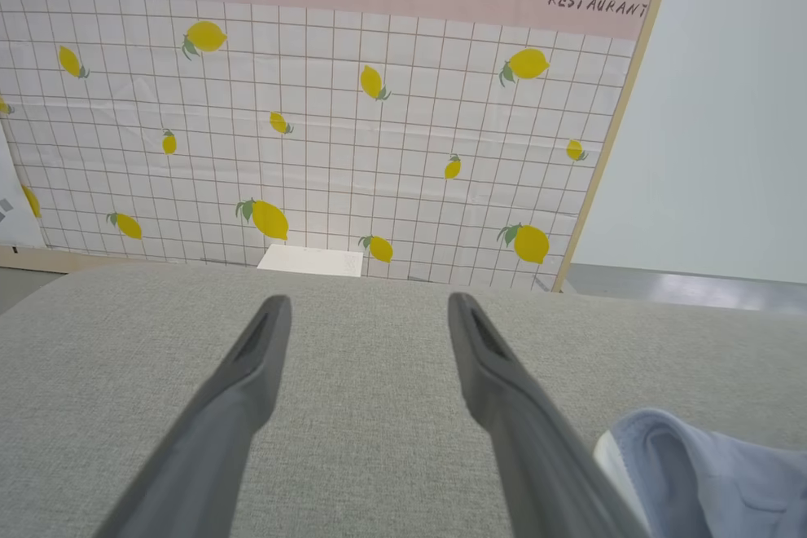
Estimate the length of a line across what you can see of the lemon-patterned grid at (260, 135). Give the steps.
Real size ~ 123.6 cm
Opposite edges: (1, 115), (596, 163)
Size in the image = sqrt((596 - 1)**2 + (163 - 115)**2) = 597 px
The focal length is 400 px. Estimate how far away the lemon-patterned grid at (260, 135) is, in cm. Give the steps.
Depth = focal length * real size / size in the image = 400 * 123.6 / 597 = 82.8 cm
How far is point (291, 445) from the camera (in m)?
0.22
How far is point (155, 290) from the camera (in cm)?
36.6
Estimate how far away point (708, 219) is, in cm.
99.6
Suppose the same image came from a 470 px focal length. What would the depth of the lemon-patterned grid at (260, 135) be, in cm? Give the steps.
Depth = focal length * real size / size in the image = 470 * 123.6 / 597 = 97.3 cm
